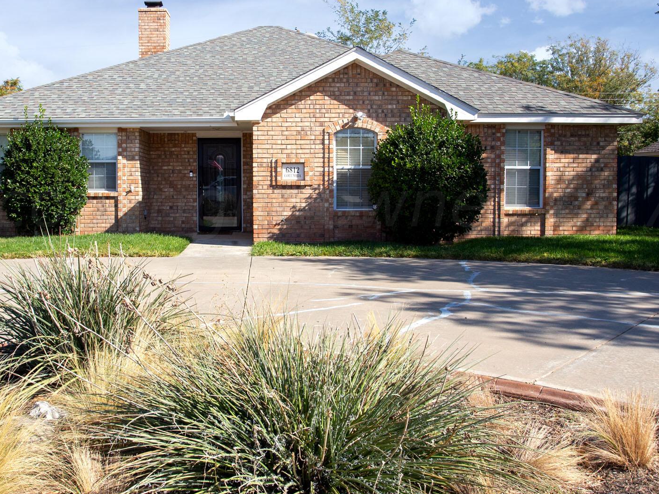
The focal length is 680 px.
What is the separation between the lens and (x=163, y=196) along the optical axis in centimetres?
1694

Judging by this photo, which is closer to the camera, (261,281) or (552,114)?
(261,281)

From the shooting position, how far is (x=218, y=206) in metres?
17.3

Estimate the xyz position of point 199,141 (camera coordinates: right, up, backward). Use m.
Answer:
(-3.37, 2.70, -16.95)

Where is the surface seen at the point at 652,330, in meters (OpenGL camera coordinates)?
(3.32, -0.85, -7.43)

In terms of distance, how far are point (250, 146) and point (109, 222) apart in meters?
3.95

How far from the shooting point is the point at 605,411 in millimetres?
4352

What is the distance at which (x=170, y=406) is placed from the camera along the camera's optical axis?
3.41 metres

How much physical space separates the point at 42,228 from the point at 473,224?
9.92 meters

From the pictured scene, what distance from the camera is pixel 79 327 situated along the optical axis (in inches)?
193

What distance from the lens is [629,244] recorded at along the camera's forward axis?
14.2m

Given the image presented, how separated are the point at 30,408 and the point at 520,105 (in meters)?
14.1

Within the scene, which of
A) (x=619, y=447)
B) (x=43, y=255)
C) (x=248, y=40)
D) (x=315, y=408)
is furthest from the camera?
(x=248, y=40)

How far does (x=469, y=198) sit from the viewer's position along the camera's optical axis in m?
14.2

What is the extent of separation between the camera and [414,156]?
45.2ft

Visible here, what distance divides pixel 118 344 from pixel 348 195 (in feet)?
35.0

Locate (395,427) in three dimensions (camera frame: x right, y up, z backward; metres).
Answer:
(0.31, -0.87, -3.40)

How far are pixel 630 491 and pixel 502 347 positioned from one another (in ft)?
9.25

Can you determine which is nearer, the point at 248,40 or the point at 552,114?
the point at 552,114

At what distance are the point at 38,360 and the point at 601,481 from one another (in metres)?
3.69

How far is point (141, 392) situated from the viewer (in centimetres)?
368

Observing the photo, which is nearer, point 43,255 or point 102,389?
point 102,389

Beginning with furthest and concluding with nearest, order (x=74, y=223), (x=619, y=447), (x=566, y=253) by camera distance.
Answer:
(x=74, y=223)
(x=566, y=253)
(x=619, y=447)
